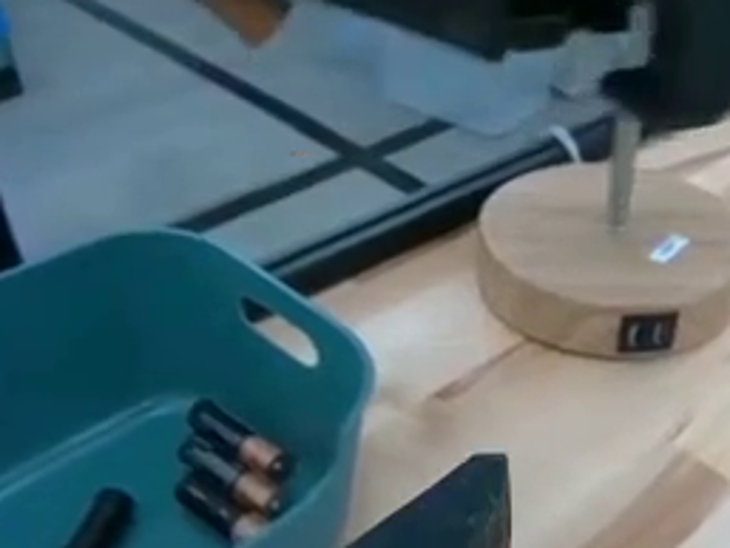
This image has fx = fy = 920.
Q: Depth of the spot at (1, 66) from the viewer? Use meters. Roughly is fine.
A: 2.8 metres
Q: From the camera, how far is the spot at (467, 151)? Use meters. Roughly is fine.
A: 2.4 metres
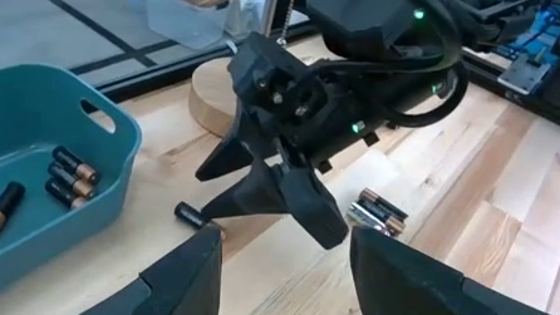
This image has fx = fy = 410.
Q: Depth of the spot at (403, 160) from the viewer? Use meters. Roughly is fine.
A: 0.5 metres
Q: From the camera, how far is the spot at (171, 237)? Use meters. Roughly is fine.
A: 0.3 metres
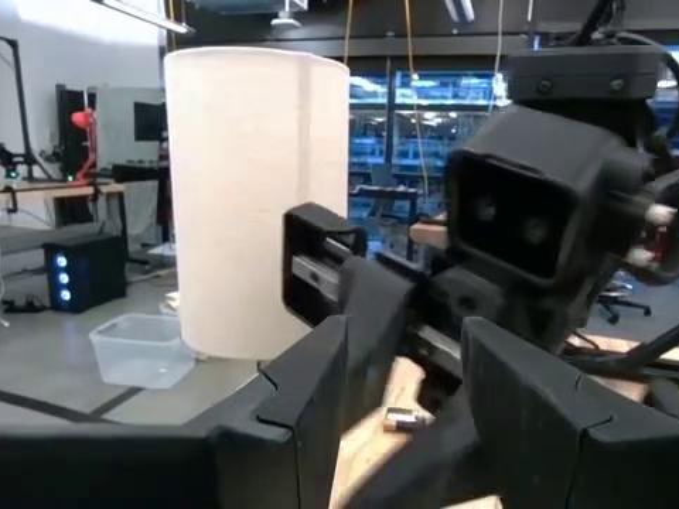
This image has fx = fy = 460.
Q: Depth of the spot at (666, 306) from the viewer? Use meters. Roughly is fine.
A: 3.4 metres
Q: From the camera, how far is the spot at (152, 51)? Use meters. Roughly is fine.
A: 4.5 metres
